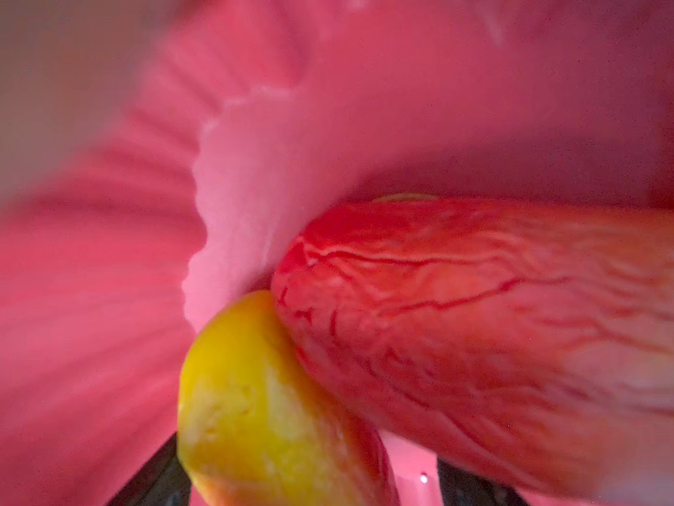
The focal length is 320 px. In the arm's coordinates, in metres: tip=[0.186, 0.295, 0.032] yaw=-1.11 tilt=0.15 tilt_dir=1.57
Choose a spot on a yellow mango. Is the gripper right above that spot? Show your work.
Yellow mango: at (285, 463)
Where the gripper would land: (309, 445)
Gap right in the picture ≈ -0.003 m
Gap up in the picture ≈ 0.016 m, ignoring height (the point only appears below the landing spot because of the viewpoint)
Picture right, in the arm's axes = (cos(yaw), sin(yaw)) = (cos(-1.11), sin(-1.11)) = (0.445, -0.896)
Picture up, in the arm's axes = (-sin(yaw), cos(yaw)) = (0.896, 0.445)
Move = gap right × picture right + gap up × picture up = -0.003 × (0.445, -0.896) + 0.016 × (0.896, 0.445) = (0.013, 0.010) m
Goal = tip + move = (0.186, 0.295) + (0.013, 0.010) = (0.199, 0.305) m
Length of the move = √(0.013² + 0.010²) = 0.016 m
Lined up (within 0.02 m)? 0.016 < 0.02, so yes
